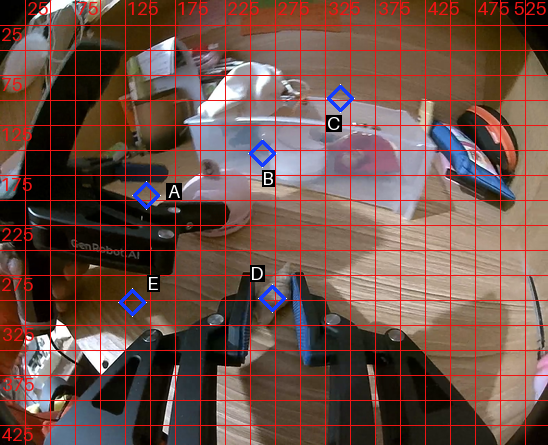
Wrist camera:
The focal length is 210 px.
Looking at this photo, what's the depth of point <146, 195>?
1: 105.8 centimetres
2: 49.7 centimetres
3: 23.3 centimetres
3
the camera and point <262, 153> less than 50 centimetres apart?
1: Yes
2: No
1
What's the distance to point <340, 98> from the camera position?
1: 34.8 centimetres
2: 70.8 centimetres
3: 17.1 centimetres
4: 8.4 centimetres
1
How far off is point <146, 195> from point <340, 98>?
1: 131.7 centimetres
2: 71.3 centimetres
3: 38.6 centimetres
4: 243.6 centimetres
3
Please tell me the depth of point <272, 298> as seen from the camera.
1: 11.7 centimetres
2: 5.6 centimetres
1
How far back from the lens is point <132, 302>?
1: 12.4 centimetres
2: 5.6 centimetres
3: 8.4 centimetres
1
